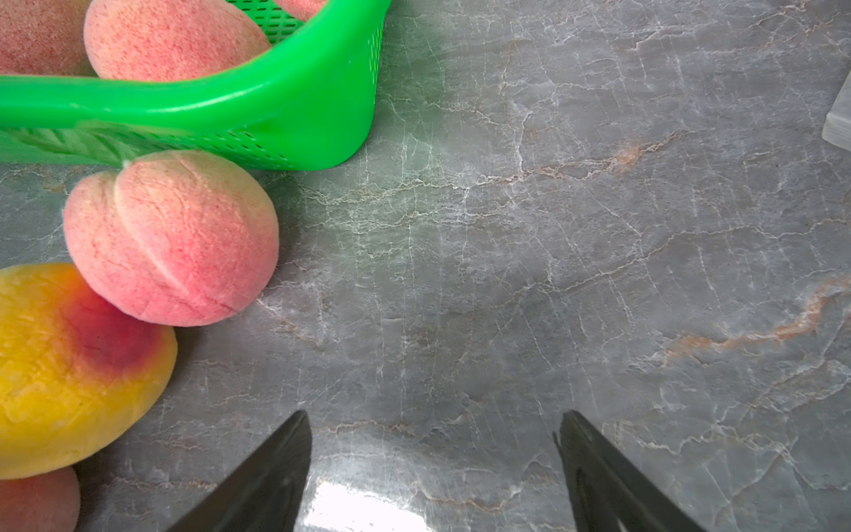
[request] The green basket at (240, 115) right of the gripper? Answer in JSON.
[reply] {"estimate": false}
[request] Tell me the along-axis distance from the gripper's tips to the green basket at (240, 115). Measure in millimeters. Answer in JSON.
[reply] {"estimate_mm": 34}
